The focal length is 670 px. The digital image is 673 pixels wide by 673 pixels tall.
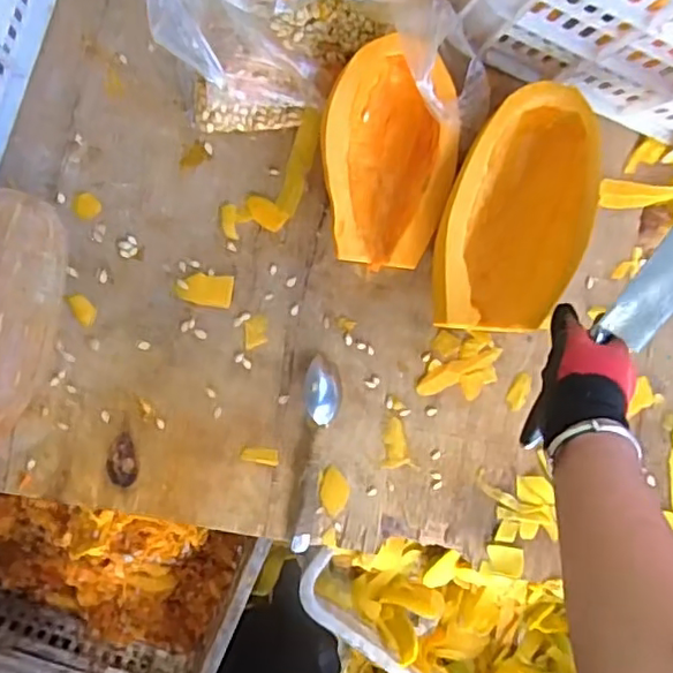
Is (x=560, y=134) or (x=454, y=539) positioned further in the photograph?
(x=454, y=539)

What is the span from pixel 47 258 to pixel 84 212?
10.0 centimetres

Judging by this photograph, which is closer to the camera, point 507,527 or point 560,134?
point 560,134

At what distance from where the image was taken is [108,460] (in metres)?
0.68

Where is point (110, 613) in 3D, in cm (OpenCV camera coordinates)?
(-30.3, 37.1, 89.5)

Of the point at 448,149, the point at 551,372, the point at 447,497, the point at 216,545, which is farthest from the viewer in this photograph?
the point at 216,545

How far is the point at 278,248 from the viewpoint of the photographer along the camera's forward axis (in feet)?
2.26

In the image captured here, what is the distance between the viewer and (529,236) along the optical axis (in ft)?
2.26

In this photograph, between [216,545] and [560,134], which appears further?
[216,545]

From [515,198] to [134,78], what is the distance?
406 mm

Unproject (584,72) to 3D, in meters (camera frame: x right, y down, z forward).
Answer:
(0.249, -0.265, 0.670)

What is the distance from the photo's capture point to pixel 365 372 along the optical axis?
2.325 ft

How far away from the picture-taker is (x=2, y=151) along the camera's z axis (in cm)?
65.0

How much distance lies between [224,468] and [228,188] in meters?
0.29

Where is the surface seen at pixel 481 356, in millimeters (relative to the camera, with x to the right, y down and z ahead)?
(158, 22, 730)

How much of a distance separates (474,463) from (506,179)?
12.21 inches

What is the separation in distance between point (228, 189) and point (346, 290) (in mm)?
159

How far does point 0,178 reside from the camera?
65.8 cm

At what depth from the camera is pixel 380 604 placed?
2.703 ft

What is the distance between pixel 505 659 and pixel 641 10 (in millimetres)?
760

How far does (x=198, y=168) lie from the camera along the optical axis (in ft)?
2.23

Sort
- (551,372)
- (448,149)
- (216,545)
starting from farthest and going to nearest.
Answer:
1. (216,545)
2. (448,149)
3. (551,372)

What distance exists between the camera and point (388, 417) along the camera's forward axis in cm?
71.7
